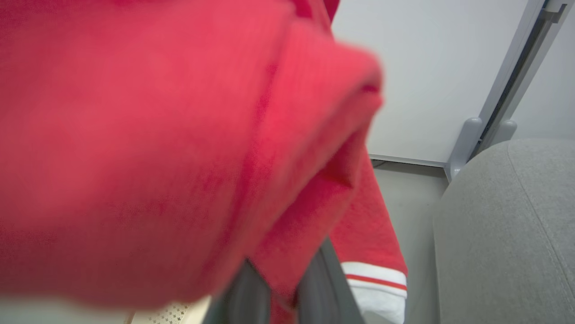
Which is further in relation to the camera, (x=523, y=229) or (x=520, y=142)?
(x=520, y=142)

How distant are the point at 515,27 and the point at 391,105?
11.52 inches

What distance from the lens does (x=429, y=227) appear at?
1.959 ft

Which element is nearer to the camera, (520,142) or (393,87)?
(520,142)

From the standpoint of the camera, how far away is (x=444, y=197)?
0.440 metres

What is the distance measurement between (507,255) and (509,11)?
0.492 metres

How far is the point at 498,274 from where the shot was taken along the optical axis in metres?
0.238

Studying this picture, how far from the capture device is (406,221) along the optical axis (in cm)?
61.8

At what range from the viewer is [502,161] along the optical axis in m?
0.321

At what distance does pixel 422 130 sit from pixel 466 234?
389 mm

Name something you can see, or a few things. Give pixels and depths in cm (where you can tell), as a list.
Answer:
- grey seat (503,233): 25.5 cm
- white-striped hem (373,275)

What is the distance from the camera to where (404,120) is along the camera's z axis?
2.054ft

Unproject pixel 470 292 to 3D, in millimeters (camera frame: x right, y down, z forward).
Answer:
(246, 174, 275)

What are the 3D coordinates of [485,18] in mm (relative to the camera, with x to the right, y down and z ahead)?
(423, -300, 430)

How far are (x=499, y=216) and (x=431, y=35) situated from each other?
0.418 metres

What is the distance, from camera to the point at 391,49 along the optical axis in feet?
1.723

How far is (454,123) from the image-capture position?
1.925ft

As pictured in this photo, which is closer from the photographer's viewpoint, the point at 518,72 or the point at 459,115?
the point at 518,72
